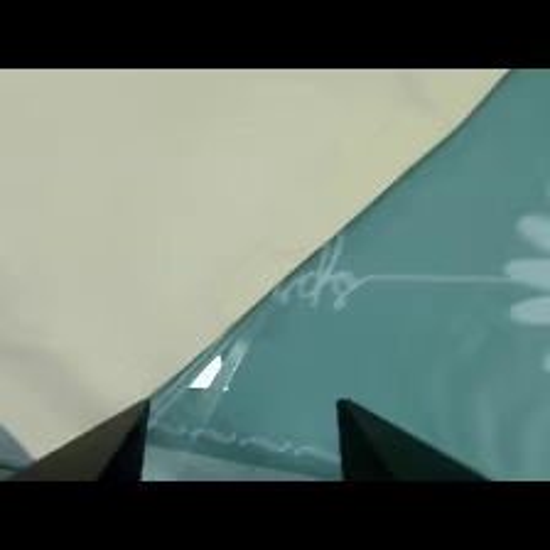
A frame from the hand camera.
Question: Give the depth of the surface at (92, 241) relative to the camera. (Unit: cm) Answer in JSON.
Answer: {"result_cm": 31.6}

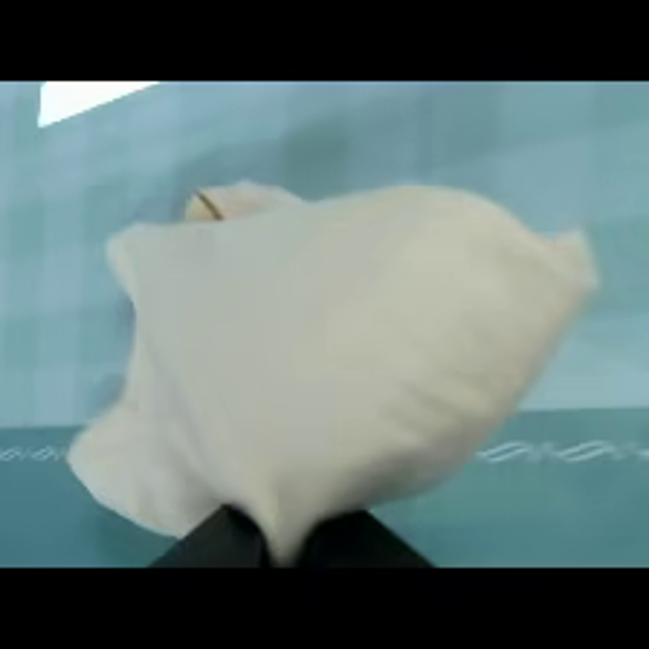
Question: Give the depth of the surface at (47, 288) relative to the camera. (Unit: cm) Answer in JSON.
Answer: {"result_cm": 47.6}

